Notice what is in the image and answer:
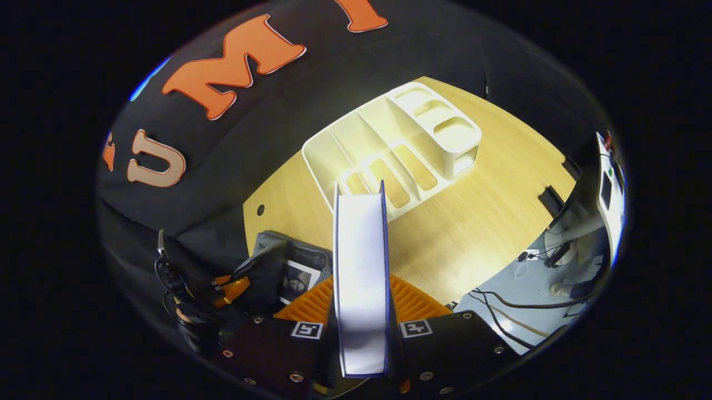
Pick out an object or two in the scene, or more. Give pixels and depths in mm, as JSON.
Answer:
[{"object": "book", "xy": [360, 278], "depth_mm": 108}, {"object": "bag", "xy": [285, 268], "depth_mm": 461}, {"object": "table", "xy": [473, 222], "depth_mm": 317}, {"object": "shelf", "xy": [395, 150], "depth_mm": 472}]

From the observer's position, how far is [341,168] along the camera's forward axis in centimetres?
48.7

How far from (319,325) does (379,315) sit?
46mm

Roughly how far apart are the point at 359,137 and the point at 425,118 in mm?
174

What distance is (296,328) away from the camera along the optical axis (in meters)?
0.062

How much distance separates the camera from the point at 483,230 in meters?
0.300

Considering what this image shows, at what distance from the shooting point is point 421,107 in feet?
0.979

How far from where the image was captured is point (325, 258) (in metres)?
0.432

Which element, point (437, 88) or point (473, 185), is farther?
point (437, 88)

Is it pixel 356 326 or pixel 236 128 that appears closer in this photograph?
pixel 356 326

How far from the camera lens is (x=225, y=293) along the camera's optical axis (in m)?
0.230

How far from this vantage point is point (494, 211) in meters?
0.302

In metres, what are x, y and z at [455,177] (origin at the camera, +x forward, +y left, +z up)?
(0.345, -0.214, 0.068)

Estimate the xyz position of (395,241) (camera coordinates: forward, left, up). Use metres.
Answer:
(0.380, -0.084, -0.094)

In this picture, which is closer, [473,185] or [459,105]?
[473,185]

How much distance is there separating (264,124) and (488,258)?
2.408 feet

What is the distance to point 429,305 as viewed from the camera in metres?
0.088

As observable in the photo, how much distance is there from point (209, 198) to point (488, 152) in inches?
40.99
